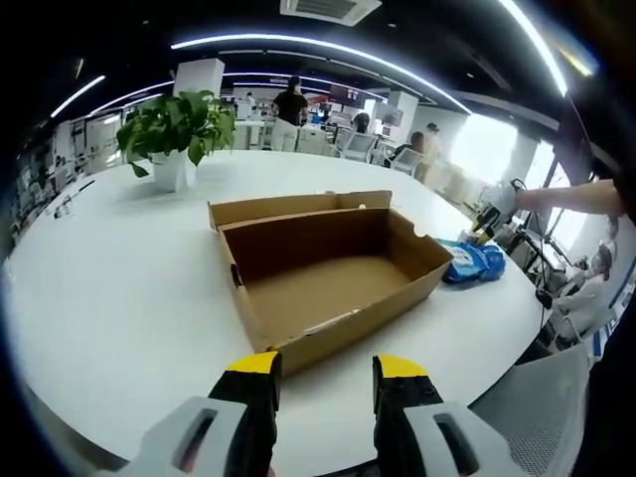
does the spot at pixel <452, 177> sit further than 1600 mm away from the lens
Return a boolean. True
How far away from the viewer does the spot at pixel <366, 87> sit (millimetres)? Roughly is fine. Approximately 4388 mm
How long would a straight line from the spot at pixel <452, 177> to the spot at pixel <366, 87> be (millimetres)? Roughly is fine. Approximately 3527 mm
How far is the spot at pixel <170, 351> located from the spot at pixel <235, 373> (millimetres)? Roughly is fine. Approximately 171 mm
